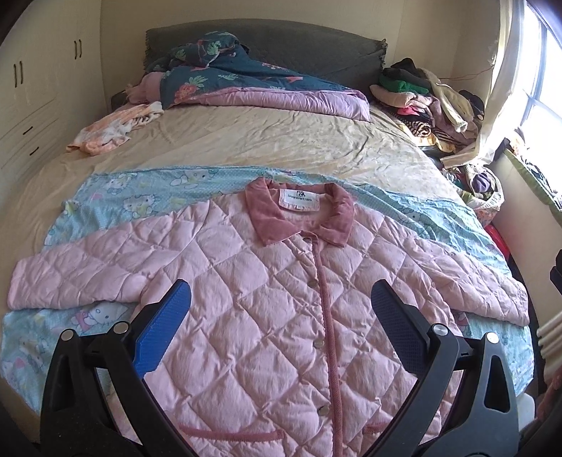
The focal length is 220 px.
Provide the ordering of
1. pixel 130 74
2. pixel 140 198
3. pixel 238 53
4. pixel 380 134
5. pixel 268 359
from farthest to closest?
pixel 130 74 → pixel 238 53 → pixel 380 134 → pixel 140 198 → pixel 268 359

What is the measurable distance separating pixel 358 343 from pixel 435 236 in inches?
15.53

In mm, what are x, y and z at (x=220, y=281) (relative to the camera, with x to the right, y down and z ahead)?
(-92, 82, 323)

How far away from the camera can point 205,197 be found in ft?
1.60

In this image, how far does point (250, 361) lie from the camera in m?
0.25

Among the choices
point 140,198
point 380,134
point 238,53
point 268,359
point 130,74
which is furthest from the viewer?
point 130,74

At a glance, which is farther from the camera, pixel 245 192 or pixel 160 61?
pixel 160 61

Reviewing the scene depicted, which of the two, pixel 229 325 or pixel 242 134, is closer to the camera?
pixel 229 325

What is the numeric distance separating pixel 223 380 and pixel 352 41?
2.22m

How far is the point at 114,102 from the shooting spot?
1.40 metres

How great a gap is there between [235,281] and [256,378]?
0.494ft

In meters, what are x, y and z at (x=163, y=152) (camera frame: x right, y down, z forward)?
(-0.398, -0.253, 0.641)

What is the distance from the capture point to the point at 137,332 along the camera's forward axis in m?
0.06

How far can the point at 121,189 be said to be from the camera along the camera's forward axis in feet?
1.62

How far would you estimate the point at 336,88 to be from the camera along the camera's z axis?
108.7 cm

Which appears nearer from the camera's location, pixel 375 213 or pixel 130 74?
pixel 375 213

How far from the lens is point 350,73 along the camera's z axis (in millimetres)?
1487

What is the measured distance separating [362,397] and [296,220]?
345 mm

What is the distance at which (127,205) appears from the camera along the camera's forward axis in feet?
1.47

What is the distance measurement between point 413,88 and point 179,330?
1.91 meters

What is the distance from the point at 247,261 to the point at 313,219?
172mm

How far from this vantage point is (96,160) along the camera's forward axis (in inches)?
23.55

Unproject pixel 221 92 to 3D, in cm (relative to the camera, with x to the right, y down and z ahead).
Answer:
(-31.5, -71.4, 97.2)
